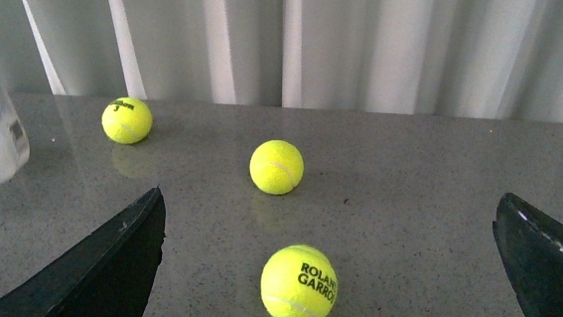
### Gripper vs the tennis ball near (298, 282) in the camera picture: move up or move down to point straight at it?
Down

### How far ahead of the fingertips is the tennis ball near (298, 282), measured along the gripper's pointing direction?
~13.4 centimeters

### How far does the tennis ball near (298, 282) sit to either side of the jaws?
Left: 0.3 centimeters

